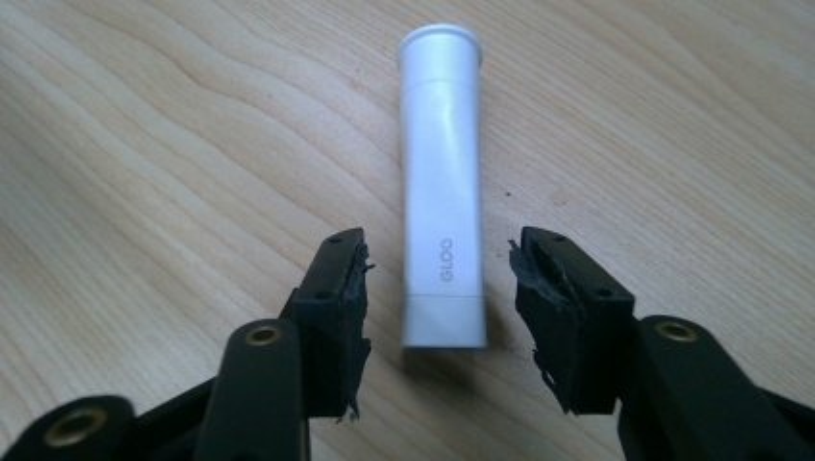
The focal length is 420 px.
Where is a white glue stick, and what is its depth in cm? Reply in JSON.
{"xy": [439, 48], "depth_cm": 11.6}
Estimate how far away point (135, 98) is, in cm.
13.7
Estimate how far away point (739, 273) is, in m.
0.124
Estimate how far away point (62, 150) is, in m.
0.130
